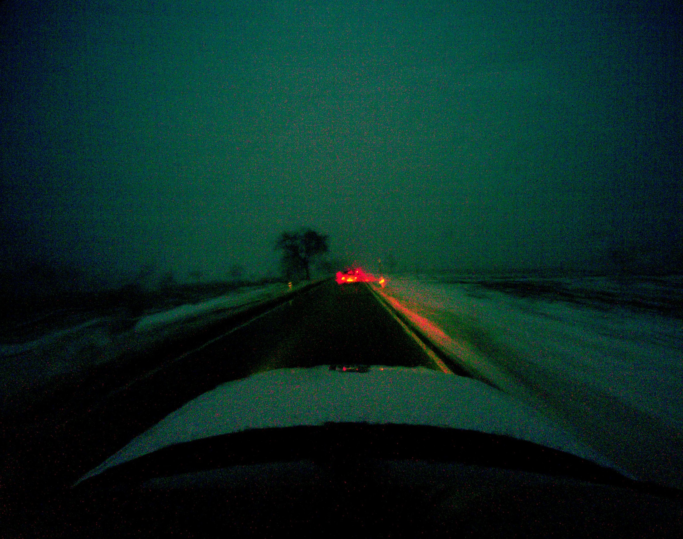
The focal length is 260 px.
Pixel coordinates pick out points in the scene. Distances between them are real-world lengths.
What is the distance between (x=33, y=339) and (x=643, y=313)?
733 inches

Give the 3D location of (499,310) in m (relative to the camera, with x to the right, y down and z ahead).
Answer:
(5.48, 1.51, 9.13)

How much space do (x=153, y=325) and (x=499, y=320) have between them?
1027cm

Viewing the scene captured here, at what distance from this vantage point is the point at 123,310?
43.9 feet

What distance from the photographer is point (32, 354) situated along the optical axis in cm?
570

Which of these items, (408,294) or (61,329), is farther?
(408,294)

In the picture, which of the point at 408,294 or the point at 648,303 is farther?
the point at 408,294

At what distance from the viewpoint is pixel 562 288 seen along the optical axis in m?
16.1

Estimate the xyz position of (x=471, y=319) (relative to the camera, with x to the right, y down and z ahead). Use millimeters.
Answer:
(3753, 1523, 7640)

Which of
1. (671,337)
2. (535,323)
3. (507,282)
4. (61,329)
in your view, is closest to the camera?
(671,337)

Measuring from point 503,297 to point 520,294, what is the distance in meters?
1.37

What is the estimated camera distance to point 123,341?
5737 millimetres

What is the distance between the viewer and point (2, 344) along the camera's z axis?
7174mm

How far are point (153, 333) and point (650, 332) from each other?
38.6 ft

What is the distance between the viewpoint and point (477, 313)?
8800mm

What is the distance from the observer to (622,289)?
15583 millimetres

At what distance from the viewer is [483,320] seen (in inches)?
289

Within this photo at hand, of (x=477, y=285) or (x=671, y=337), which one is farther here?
(x=477, y=285)

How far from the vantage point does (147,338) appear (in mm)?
5673

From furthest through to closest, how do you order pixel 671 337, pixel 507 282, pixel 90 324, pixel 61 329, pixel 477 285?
pixel 507 282 > pixel 477 285 > pixel 90 324 > pixel 61 329 > pixel 671 337

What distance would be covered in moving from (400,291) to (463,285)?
6503 mm

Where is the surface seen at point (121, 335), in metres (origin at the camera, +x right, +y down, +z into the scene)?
(-5.56, 1.64, 6.32)

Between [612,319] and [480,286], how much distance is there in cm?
1097
